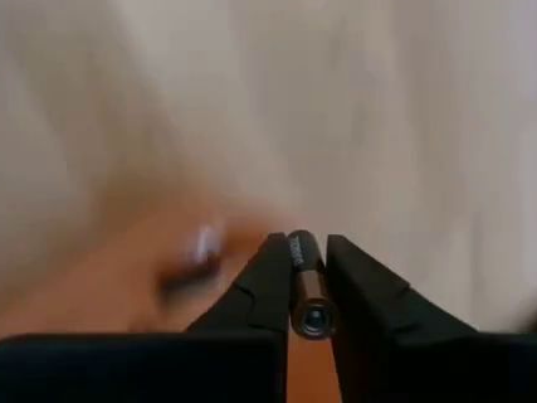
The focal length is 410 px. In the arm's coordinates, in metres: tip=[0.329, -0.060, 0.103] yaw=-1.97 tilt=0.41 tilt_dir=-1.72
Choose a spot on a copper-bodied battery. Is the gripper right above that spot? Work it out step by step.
Copper-bodied battery: pixel (313, 314)
Going straight down, the gripper lands at: (210, 165)
Offset right in the picture ≈ -0.015 m, after correcting for the viewing angle (in raw pixels, the point is right of the landing spot)
Offset up in the picture ≈ 0.001 m
Picture right, in the arm's axes = (cos(yaw), sin(yaw)) = (cos(-1.97), sin(-1.97)) = (-0.389, -0.921)
Picture up, in the arm's axes = (-sin(yaw), cos(yaw)) = (0.921, -0.389)
Move = offset right × picture right + offset up × picture up = -0.015 × (-0.389, -0.921) + 0.001 × (0.921, -0.389) = (0.007, 0.013) m
New position = tip + move = (0.329, -0.060) + (0.007, 0.013) = (0.336, -0.047) m
Distance to move = √(0.007² + 0.013²) = 0.015 m
Lined up (within 0.02 m)? 0.015 < 0.02, so yes
